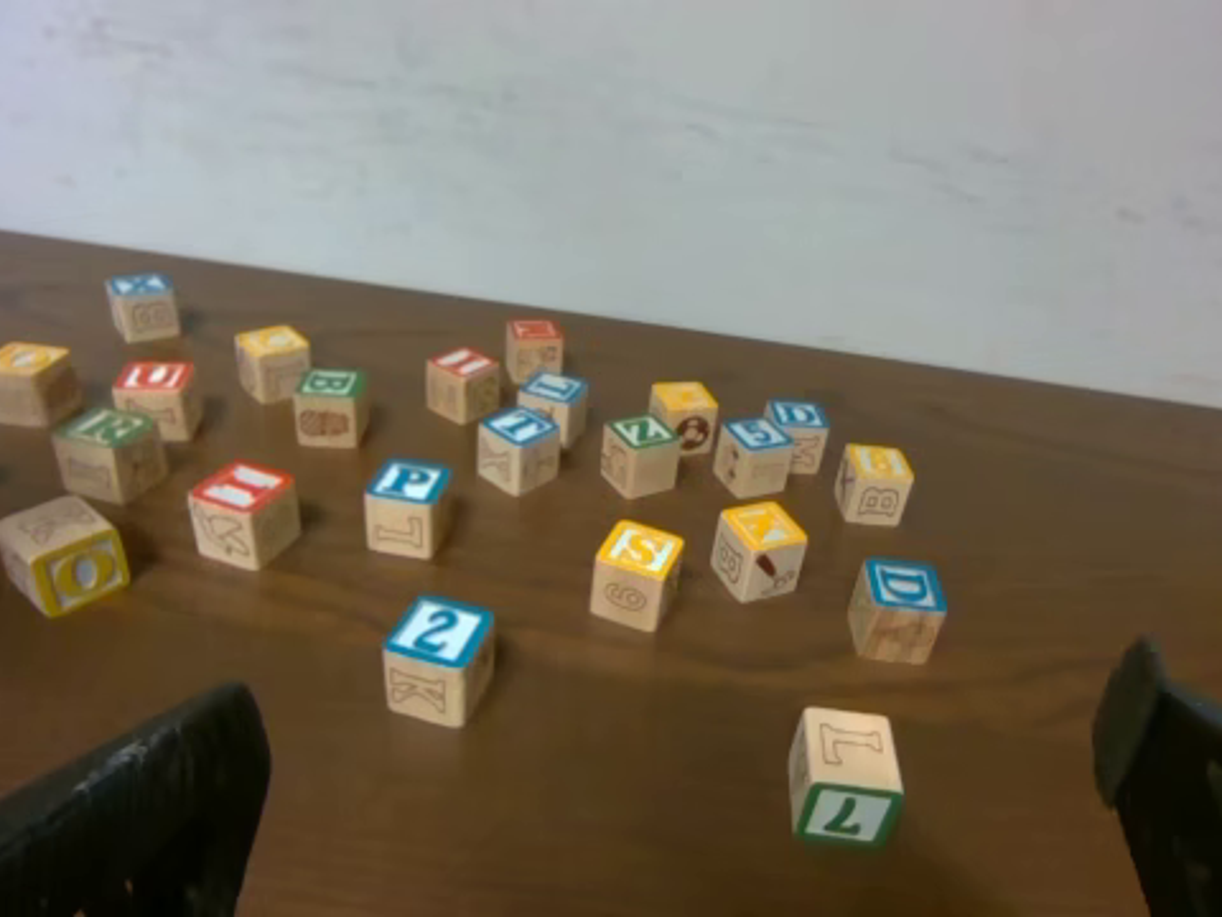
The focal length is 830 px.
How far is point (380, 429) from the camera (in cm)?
44.9
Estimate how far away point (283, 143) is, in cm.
56.4
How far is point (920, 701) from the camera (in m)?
0.333
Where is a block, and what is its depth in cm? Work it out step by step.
Location: (441, 640)
Opposite edges: (423, 720), (452, 602)
Apparent size = √((452 - 423)² + (720 - 602)²) = 122 px
Actual size ≈ 4.2 cm
Distance from the camera = focal length · actual size / apparent size = 830 · 4.2 / 122 = 28.6 cm
